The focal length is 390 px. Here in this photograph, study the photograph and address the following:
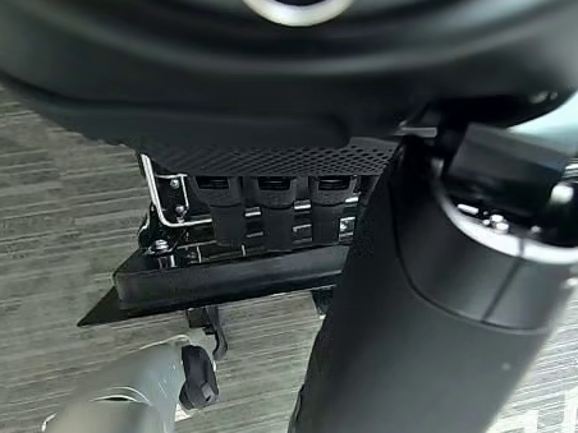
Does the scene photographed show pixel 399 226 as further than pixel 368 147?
No

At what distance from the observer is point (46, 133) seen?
2.321ft

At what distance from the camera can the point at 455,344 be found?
0.059m

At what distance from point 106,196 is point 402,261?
2.500 ft

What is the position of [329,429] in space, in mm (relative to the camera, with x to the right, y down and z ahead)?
(9, 46, 80)

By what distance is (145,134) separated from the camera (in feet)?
0.212

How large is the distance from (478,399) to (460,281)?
0.085 feet

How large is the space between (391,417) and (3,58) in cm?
8.3

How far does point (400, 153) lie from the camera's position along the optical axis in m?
0.069

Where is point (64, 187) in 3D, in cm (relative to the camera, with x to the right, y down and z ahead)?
(-39.9, -5.0, 72.4)

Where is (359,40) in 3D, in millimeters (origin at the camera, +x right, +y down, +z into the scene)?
(9, -22, 50)

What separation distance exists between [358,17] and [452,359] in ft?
0.170

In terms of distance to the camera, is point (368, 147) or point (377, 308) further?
point (368, 147)

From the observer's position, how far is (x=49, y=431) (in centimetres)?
35.1

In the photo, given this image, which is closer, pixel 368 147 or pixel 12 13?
pixel 12 13

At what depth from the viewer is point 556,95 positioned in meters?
0.054

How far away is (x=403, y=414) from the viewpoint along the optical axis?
0.224 ft

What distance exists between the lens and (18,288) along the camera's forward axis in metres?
0.739

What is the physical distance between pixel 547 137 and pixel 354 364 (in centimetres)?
4.9

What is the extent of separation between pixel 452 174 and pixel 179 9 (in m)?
0.042

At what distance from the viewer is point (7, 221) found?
2.365ft
